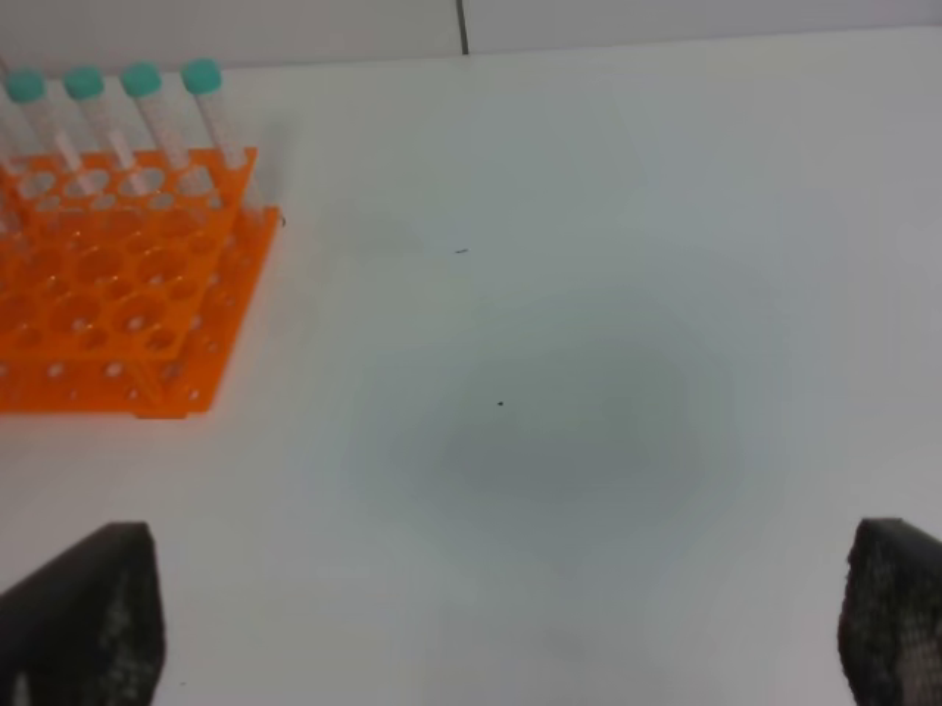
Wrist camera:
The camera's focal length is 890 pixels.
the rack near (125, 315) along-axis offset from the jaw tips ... 36.0 cm.
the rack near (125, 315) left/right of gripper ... Left.
